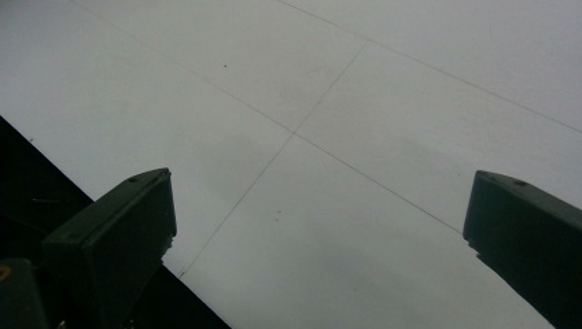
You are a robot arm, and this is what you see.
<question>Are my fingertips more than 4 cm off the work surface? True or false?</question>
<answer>true</answer>
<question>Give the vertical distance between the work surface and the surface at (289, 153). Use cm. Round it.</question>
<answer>0</answer>
